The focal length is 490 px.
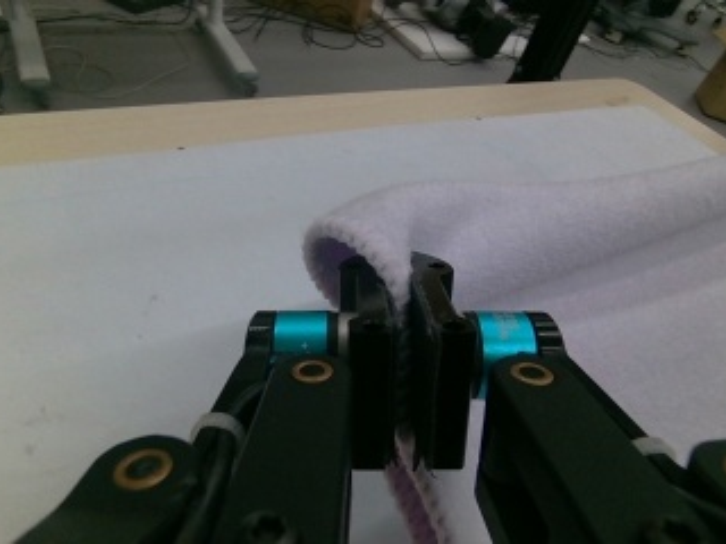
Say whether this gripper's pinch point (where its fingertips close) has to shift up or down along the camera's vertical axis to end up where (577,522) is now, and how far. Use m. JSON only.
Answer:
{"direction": "down", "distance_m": 0.019}

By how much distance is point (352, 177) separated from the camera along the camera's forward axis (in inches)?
10.22

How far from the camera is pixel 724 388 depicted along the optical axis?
0.214 metres

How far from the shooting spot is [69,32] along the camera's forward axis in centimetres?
152.1

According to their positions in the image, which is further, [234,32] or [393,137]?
[234,32]

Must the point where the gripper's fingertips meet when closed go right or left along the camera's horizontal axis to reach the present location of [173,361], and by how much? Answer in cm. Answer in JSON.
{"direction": "left", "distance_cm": 7.0}

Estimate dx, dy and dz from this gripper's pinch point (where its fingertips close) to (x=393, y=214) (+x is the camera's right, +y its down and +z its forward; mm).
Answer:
(3, -23, 29)

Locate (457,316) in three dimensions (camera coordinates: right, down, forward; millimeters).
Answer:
(16, 7, 84)

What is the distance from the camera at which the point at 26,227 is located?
18.6 cm

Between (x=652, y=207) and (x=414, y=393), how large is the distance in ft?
0.536

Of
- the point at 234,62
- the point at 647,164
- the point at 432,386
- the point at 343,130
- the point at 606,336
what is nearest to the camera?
the point at 432,386

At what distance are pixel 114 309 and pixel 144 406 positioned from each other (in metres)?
0.041

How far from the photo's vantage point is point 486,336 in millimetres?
84

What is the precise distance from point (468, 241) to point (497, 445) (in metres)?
0.100

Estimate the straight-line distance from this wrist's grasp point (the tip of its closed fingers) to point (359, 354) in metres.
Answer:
0.033

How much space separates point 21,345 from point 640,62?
312.9 centimetres

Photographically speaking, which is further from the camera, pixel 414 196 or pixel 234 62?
pixel 234 62

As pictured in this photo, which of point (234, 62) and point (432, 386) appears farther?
point (234, 62)

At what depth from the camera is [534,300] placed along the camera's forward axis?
0.197m

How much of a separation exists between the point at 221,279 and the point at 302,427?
0.140 meters

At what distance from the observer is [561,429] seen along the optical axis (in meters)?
0.062

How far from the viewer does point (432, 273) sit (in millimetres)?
99

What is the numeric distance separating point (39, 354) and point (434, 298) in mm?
134

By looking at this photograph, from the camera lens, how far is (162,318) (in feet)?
0.568

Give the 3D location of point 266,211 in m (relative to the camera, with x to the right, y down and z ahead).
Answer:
(-0.045, -0.028, 0.225)

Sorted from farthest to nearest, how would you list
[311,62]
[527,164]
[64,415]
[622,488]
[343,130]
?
[311,62] > [527,164] > [343,130] > [64,415] > [622,488]

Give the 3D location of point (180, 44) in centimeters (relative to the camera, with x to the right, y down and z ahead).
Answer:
(-62.5, -78.0, 164.2)
